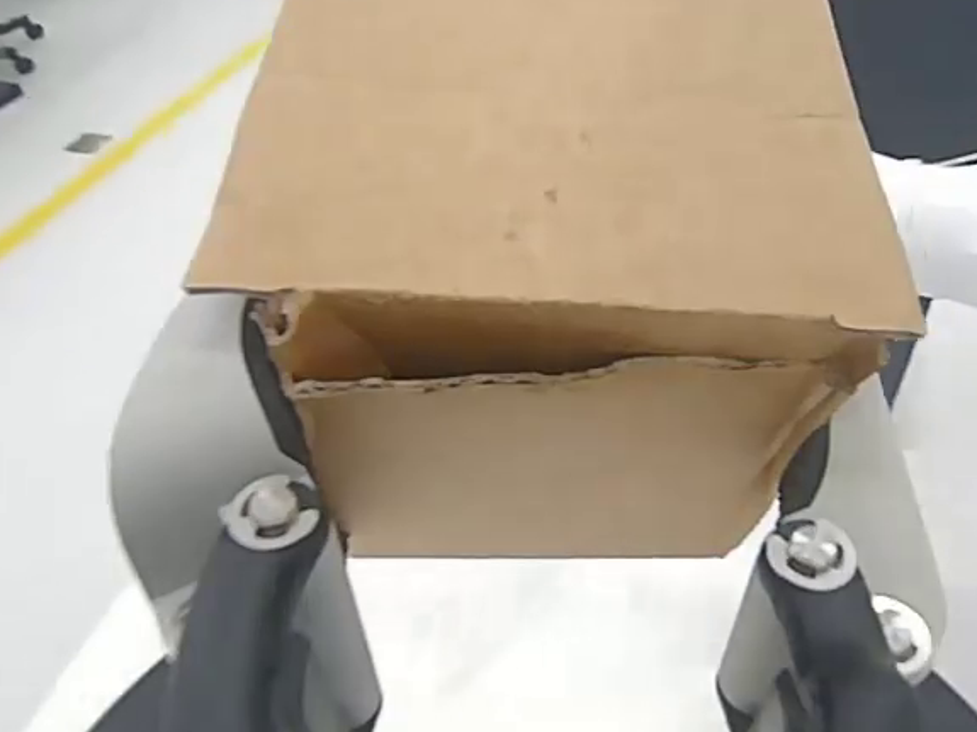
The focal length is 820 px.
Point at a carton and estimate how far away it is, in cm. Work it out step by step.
Pixel: (551, 208)
Opposite edges: (210, 223), (901, 254)
Size in the image = √((901 - 210)² + (254 - 223)²) = 692 px
Actual size ≈ 7.8 cm
Depth = focal length · actual size / size in the image = 820 · 7.8 / 692 = 9.2 cm
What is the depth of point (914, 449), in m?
1.619
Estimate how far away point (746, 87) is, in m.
0.105
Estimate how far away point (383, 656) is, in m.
0.612
